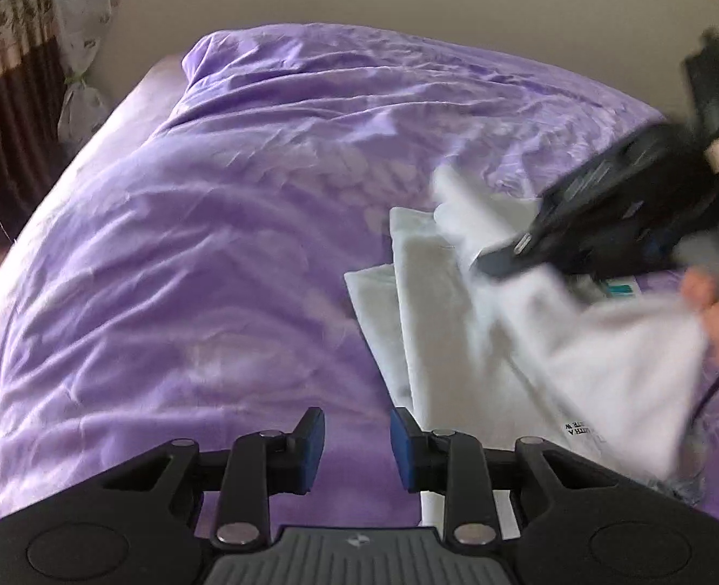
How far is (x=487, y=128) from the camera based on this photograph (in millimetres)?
541

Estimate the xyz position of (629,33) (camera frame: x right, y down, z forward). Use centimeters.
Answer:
(133.8, -132.9, 135.5)

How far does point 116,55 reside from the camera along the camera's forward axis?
124.6cm

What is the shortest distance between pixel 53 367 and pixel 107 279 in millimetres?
71

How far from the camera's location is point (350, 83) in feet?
1.72

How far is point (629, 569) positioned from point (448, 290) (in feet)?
0.89

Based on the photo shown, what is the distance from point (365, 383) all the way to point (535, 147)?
47.0 cm

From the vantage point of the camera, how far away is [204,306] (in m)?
0.25

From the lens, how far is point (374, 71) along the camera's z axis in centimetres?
56.5

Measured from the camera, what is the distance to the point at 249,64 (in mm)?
552

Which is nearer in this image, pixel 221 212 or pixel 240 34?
pixel 221 212

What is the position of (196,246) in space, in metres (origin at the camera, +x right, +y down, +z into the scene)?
(-0.116, -0.034, 0.269)

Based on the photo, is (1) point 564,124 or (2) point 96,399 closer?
(2) point 96,399

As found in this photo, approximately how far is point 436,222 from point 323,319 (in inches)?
5.83

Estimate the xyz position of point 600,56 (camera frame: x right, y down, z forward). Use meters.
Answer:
(1.178, -1.189, 1.467)

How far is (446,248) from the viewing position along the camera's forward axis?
1.107 ft

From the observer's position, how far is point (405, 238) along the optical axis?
1.104 ft

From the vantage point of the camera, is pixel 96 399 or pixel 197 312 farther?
pixel 197 312

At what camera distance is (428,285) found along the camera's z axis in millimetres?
304

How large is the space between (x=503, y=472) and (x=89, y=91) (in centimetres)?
180.6

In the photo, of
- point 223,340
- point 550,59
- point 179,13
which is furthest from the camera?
point 550,59

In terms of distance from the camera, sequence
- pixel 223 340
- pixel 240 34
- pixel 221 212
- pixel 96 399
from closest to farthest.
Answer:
pixel 96 399 < pixel 223 340 < pixel 221 212 < pixel 240 34

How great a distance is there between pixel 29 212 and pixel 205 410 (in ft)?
4.37
